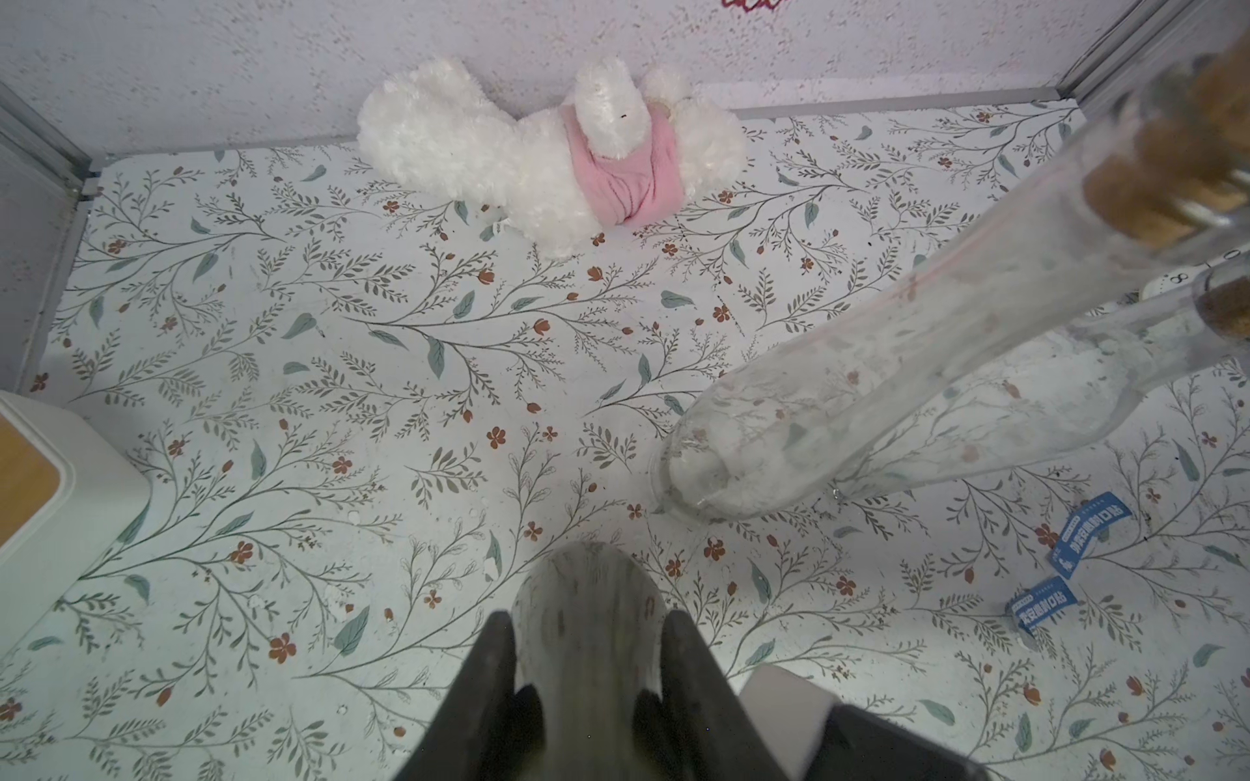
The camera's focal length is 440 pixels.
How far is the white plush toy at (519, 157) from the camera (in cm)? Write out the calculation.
Actual size: about 30.5 cm
Edges: (365, 159), (745, 156)
Apparent size = sqrt((745 - 365)^2 + (159 - 156)^2) = 380 px
Distance = focal length * actual size / apparent size = 440 * 30.5 / 380 = 35.3 cm
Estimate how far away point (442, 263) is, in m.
0.42
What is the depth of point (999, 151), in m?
0.49
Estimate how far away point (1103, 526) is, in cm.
35.8
